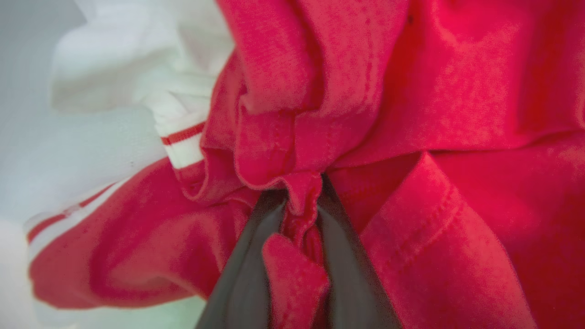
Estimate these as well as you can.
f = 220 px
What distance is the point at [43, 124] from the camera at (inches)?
Around 3.2 in.

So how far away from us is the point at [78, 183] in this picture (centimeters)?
Around 8.9 cm.

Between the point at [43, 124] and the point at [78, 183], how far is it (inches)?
Around 1.0 in.

